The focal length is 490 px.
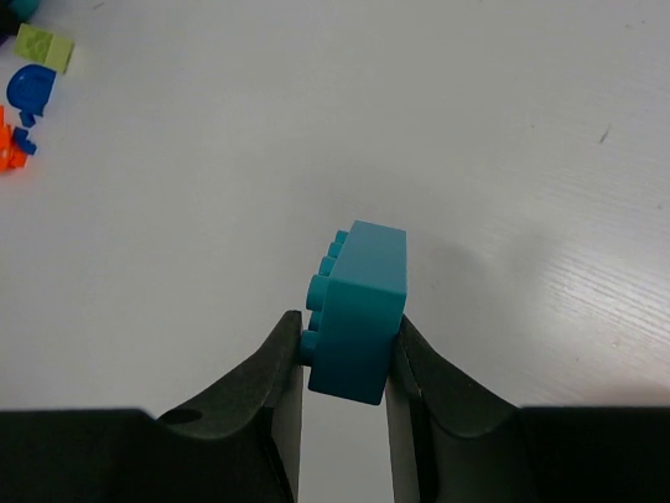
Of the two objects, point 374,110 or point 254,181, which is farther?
point 254,181

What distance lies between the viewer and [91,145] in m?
0.47

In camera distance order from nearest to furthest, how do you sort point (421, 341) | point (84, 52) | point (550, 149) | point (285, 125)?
point (421, 341)
point (550, 149)
point (285, 125)
point (84, 52)

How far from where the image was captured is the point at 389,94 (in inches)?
14.51

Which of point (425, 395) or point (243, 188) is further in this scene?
point (243, 188)

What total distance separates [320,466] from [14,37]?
522 millimetres

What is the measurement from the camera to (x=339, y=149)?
38.1 cm

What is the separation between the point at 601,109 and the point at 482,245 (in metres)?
0.12

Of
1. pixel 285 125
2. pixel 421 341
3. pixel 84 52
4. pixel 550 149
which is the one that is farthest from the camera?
pixel 84 52

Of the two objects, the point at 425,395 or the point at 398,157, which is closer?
the point at 425,395

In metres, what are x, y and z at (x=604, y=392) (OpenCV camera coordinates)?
(0.177, 0.092, 0.311)

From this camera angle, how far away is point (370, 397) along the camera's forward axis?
0.13m

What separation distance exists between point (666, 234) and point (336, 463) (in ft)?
0.93

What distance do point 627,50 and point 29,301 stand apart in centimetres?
56.0

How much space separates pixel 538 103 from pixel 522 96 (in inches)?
0.49

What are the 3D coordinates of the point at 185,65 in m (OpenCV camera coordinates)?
(-0.133, -0.165, 0.436)

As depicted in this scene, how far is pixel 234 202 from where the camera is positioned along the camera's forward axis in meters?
0.41

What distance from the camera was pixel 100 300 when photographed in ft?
1.51

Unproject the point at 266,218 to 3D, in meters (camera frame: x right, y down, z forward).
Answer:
(-0.055, -0.027, 0.402)

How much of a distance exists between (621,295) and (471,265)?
9.8cm

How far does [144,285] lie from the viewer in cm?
44.4

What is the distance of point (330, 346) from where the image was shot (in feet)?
0.41

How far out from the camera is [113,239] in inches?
18.02
